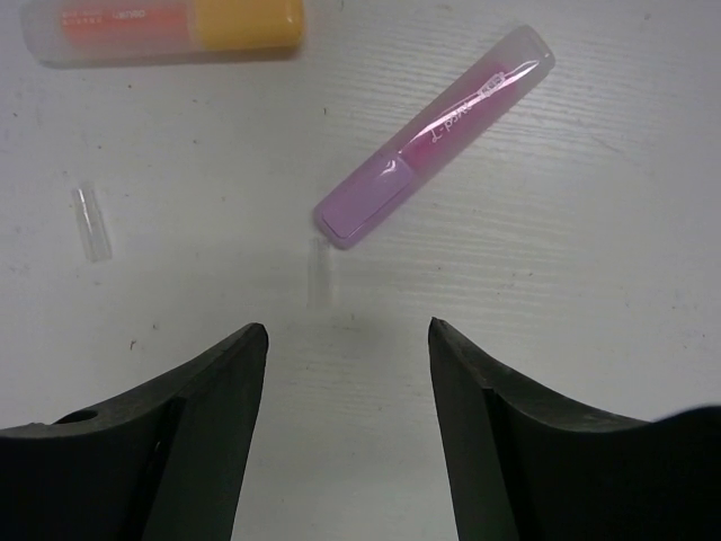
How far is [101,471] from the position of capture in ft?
0.185

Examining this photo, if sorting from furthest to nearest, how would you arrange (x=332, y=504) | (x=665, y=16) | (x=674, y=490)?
(x=332, y=504) > (x=665, y=16) > (x=674, y=490)

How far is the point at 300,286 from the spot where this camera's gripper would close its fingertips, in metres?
0.065

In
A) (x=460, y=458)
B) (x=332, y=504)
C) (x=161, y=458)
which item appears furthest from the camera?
(x=332, y=504)

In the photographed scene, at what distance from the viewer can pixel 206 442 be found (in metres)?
0.092

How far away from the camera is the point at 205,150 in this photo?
0.199m

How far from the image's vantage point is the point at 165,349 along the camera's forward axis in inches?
8.51

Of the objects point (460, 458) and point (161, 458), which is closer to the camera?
point (161, 458)

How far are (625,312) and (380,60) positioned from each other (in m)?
0.159

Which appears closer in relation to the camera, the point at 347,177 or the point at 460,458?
the point at 460,458

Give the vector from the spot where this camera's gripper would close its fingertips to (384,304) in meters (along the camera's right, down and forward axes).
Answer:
(0.015, -0.005, 0.059)

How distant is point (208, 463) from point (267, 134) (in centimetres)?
14.5

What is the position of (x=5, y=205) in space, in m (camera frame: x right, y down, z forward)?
(-0.168, -0.032, 0.207)

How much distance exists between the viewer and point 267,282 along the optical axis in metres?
0.208

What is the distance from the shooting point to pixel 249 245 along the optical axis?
0.206 m

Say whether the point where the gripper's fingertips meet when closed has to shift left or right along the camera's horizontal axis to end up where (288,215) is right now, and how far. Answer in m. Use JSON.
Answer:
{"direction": "left", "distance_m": 0.028}

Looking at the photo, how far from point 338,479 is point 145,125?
0.193 m

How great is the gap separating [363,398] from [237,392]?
11.3 centimetres

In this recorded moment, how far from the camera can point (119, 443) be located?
0.061 m

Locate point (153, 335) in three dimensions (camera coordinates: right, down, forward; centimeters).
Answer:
(-10.2, 3.0, 21.5)

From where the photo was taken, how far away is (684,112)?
188 mm

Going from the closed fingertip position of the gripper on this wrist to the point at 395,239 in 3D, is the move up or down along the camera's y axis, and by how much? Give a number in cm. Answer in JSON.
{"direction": "up", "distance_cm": 3.5}

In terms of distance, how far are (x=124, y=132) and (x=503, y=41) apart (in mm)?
170

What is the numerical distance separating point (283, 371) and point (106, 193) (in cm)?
11.7

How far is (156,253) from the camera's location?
0.208 metres

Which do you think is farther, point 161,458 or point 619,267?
point 619,267

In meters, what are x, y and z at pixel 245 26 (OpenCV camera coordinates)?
(-0.046, -0.097, 0.173)
